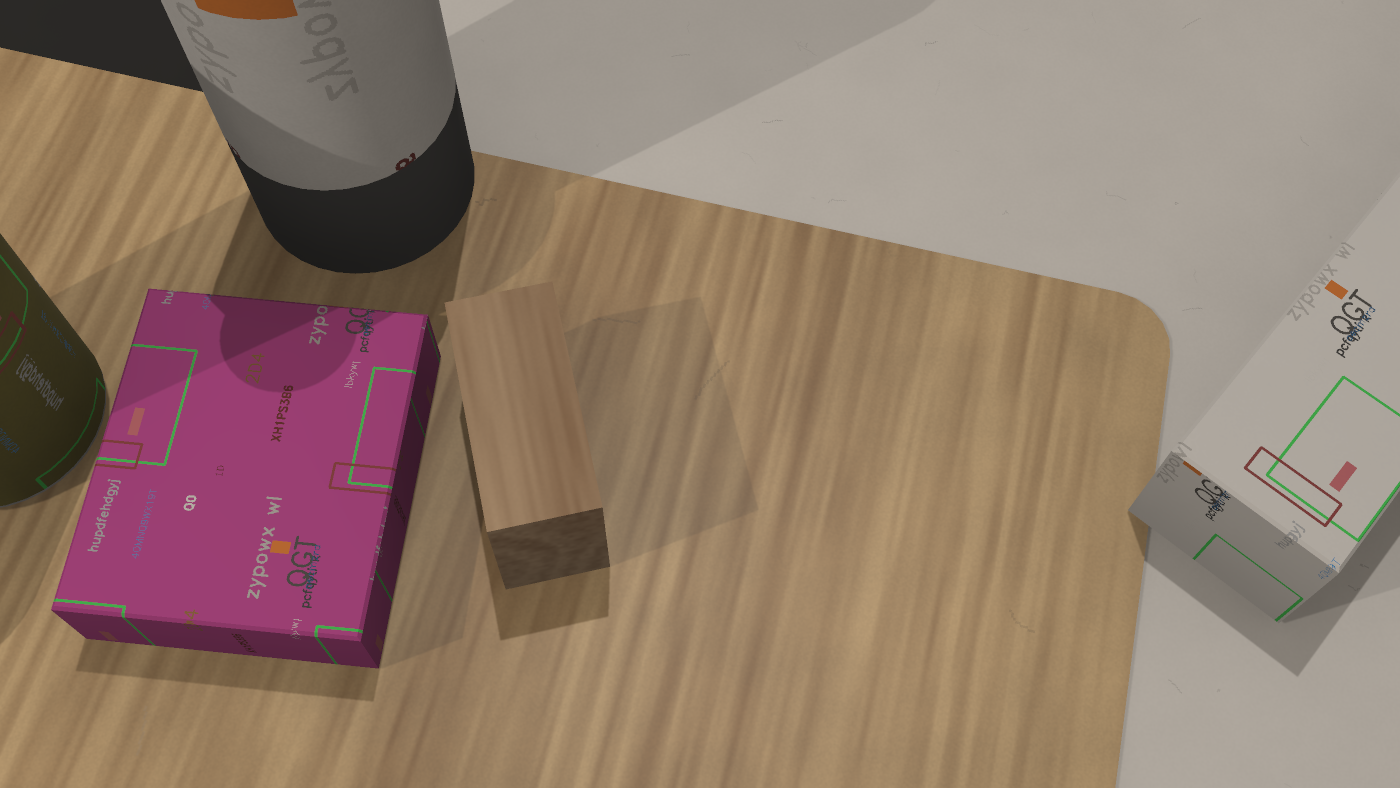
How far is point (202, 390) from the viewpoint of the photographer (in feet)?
1.173

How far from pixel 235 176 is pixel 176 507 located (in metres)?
0.111

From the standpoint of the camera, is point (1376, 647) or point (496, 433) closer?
point (496, 433)

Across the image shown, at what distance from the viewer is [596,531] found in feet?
1.120

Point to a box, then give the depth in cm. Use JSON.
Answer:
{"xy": [254, 480], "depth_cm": 34.8}

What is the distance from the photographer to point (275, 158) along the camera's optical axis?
0.354 m

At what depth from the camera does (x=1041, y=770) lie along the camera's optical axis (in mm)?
344

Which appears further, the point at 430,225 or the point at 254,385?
the point at 430,225

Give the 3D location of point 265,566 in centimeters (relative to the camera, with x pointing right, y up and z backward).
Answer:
(-9.9, -3.9, -33.8)

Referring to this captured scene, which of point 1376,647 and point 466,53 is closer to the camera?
point 1376,647

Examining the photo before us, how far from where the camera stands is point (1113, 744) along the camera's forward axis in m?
0.347

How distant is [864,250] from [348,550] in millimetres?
160

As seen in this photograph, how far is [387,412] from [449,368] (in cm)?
3.5

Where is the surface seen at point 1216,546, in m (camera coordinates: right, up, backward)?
(0.123, -0.036, -0.354)

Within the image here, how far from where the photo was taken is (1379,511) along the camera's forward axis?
13.08 inches

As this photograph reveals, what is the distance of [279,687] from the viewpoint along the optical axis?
0.350 m

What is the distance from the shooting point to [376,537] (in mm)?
342

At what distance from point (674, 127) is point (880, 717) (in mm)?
176
